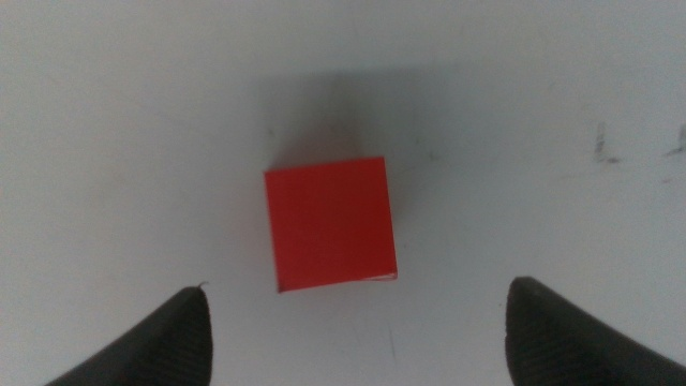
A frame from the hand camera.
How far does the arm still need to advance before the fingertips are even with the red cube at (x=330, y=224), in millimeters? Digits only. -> 76
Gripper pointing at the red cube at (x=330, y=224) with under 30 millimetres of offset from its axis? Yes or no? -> Yes.
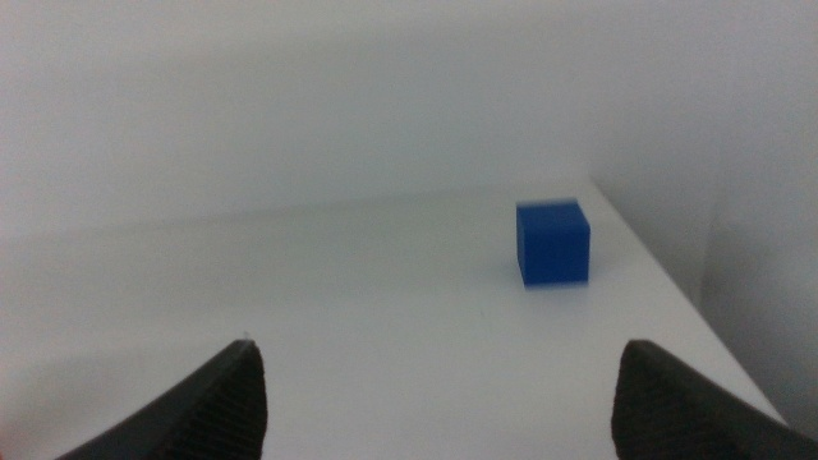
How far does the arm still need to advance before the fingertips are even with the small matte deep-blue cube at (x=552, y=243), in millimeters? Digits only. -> 313
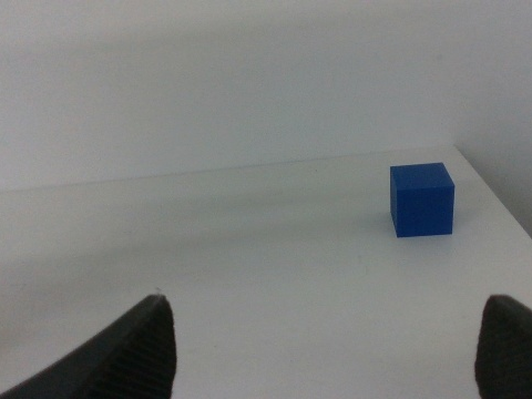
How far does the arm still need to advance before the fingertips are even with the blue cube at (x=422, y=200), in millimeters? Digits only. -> 318
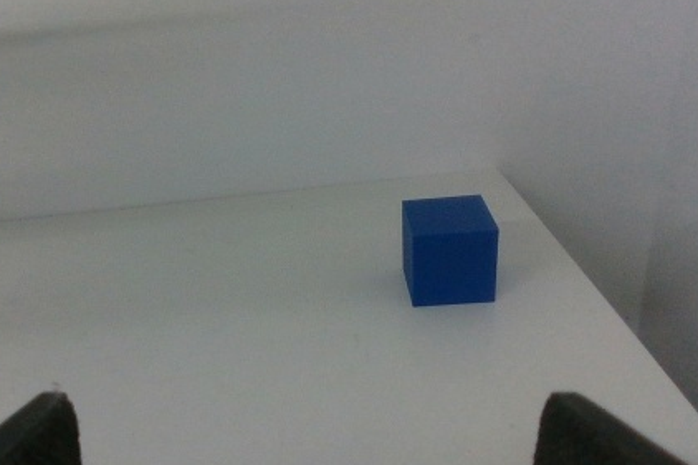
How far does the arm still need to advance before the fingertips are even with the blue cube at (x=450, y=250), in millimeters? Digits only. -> 318
